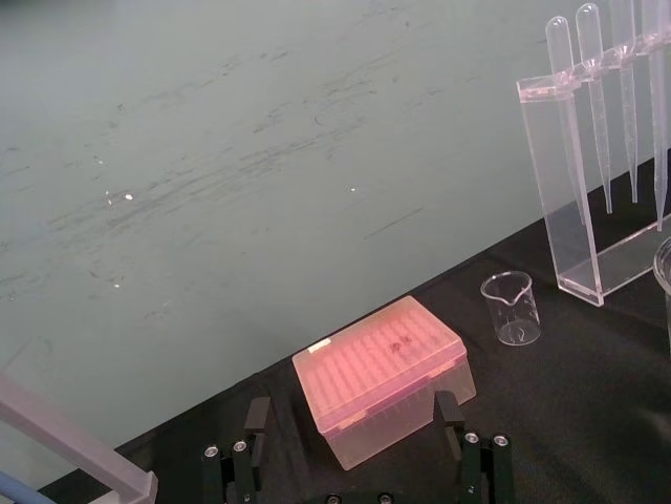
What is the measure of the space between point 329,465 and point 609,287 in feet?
0.832

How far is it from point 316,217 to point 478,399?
41.9 centimetres

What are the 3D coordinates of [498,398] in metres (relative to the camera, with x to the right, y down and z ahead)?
(0.113, 0.104, 0.293)

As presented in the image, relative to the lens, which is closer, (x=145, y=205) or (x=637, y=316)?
(x=637, y=316)

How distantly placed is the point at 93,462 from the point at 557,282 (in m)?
0.412

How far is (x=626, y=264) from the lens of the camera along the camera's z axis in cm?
32.4

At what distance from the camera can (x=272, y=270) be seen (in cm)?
66.5

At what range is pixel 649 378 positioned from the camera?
253 millimetres

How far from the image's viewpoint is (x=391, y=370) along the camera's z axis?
11.45 inches

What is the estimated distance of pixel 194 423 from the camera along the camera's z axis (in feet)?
1.425

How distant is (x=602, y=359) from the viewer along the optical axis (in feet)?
0.917

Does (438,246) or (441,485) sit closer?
(441,485)

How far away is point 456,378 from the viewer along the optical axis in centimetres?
29.0

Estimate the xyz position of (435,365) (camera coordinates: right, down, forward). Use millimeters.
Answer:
(66, 77, 283)

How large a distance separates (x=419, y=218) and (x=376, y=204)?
0.282 feet

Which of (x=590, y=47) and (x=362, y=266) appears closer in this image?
(x=590, y=47)

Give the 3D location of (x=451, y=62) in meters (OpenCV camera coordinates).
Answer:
(0.177, -0.299, 0.653)

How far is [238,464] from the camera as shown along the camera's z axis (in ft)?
0.454

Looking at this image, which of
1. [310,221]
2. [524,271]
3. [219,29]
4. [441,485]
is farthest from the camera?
[310,221]

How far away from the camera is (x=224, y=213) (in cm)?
61.4

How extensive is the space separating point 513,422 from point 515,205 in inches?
22.88

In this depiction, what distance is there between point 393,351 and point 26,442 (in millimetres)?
656

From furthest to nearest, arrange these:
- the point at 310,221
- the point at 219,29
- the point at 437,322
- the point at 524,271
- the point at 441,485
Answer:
the point at 310,221
the point at 219,29
the point at 524,271
the point at 437,322
the point at 441,485
